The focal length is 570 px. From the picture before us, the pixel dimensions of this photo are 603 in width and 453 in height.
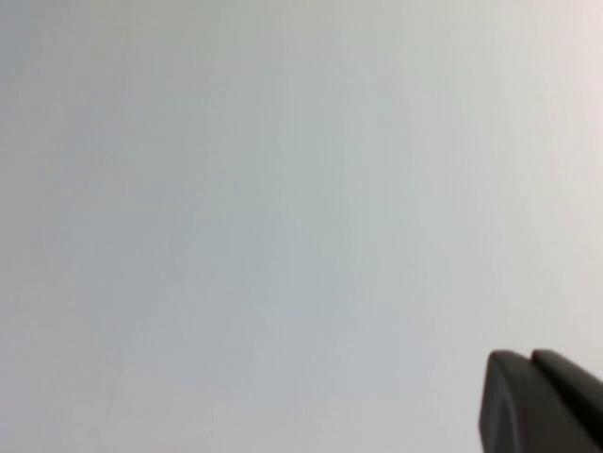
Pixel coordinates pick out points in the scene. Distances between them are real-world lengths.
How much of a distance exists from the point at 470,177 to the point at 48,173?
0.922ft

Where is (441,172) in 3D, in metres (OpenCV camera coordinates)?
(0.096, -0.045, 0.387)

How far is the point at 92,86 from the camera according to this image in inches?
15.22

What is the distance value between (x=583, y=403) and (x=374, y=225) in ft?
0.952

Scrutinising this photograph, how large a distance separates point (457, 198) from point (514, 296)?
0.245 feet

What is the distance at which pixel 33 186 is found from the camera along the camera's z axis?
37.9 cm

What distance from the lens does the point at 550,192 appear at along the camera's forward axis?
38.8cm

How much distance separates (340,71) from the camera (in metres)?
0.392

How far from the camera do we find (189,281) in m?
0.374

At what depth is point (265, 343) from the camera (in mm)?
371

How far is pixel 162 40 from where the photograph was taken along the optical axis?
391 mm

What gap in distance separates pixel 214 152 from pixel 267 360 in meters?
0.142

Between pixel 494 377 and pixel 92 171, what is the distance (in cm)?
33.0

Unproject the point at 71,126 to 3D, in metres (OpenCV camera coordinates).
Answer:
(-0.152, -0.075, 0.383)

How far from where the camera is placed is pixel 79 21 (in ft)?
1.282

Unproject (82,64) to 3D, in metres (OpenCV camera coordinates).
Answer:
(-0.146, -0.117, 0.388)

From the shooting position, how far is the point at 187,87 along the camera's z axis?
388mm
